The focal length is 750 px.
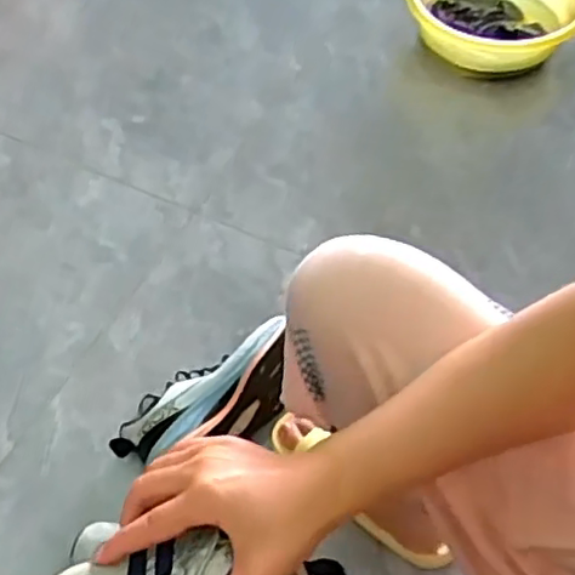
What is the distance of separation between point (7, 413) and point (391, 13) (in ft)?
3.044

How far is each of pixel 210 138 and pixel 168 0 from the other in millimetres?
365

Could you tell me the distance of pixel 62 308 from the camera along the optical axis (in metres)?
1.018

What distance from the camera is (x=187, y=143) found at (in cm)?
120.6

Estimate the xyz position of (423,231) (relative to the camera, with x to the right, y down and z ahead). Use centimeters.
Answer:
(20.1, -8.3, 114.2)

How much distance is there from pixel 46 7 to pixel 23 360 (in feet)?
2.579

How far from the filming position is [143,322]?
3.305 ft

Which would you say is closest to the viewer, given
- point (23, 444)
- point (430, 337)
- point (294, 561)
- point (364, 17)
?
point (294, 561)

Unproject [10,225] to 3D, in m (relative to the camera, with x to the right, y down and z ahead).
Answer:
(-0.418, -0.095, 1.113)

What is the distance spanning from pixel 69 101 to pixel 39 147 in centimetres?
11.6

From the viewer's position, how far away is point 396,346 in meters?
0.472

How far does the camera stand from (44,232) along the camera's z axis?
3.609ft

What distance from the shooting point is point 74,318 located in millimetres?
1009

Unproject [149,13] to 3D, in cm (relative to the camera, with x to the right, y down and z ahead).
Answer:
(-25.4, -50.0, 139.6)

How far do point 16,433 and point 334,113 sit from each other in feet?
2.278

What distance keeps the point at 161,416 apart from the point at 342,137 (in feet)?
1.872

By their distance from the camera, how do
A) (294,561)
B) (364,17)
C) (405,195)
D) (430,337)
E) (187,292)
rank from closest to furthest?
(294,561)
(430,337)
(187,292)
(405,195)
(364,17)

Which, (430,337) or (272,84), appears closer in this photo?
(430,337)

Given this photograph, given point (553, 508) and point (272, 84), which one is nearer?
point (553, 508)

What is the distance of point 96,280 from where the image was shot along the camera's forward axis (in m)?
1.046

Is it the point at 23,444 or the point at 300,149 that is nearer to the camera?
the point at 23,444

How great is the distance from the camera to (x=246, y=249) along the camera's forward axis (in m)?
1.075

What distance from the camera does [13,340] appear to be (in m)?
0.987
